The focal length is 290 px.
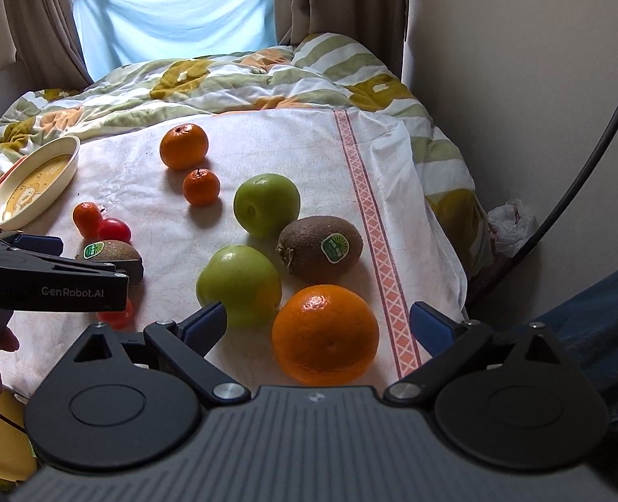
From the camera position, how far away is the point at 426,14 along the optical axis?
856mm

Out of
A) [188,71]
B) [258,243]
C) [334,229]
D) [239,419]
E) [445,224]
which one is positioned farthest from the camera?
[188,71]

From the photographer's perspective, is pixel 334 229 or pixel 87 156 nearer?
pixel 334 229

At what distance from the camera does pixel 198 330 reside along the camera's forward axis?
10.5 cm

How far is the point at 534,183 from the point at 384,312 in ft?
2.128

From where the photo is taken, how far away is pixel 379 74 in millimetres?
846

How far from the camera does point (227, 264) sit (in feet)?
0.599

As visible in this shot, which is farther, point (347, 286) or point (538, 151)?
point (538, 151)

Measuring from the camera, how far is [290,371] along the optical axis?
6.30 inches

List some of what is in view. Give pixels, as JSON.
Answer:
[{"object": "black cable", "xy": [584, 176]}]

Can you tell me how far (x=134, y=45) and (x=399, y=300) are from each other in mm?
1800

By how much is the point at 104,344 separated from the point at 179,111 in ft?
2.931

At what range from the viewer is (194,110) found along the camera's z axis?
30.23 inches

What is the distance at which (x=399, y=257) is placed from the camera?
236mm

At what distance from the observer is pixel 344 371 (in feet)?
0.496

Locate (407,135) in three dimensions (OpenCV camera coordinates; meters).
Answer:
(0.103, -0.119, 0.283)

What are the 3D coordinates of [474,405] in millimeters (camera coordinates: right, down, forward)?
(33, 32, 48)

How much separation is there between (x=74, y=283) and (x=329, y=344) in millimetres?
132
